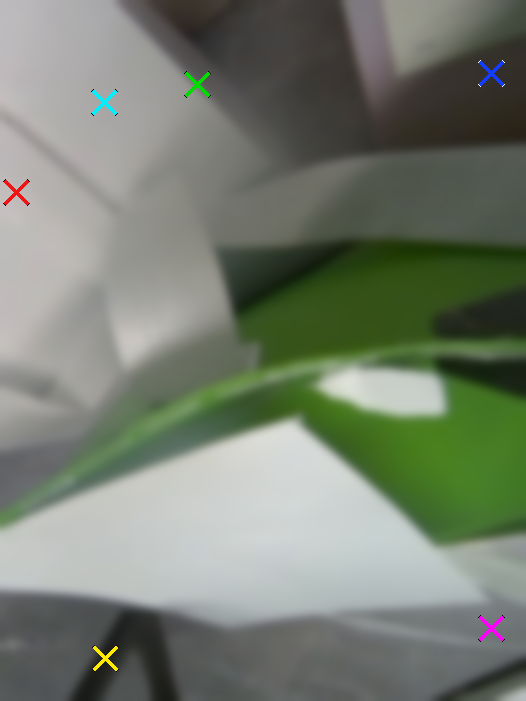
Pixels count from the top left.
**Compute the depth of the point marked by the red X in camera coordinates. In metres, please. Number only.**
0.151

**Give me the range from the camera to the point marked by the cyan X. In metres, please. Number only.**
0.143

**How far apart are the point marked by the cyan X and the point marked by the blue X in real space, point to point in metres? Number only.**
0.108

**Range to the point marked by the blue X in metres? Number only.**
0.156

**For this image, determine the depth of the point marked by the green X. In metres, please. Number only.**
0.151

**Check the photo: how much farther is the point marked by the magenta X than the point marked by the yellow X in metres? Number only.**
0.129

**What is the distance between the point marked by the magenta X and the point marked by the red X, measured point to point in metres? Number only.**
0.331

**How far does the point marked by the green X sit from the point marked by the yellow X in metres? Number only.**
0.204

